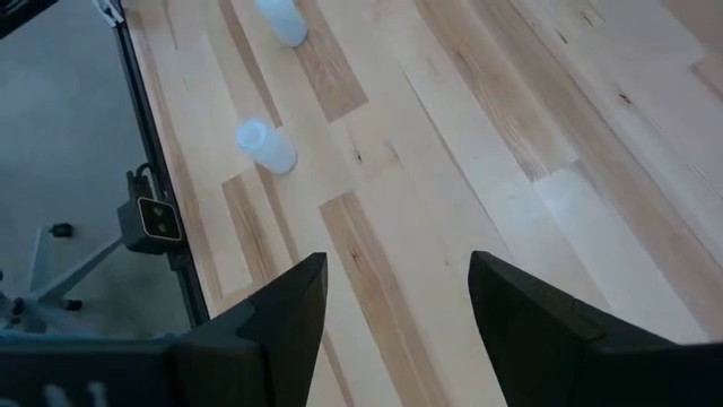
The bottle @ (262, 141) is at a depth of 31.4 centimetres.
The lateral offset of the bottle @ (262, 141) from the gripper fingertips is 9.9 centimetres left.
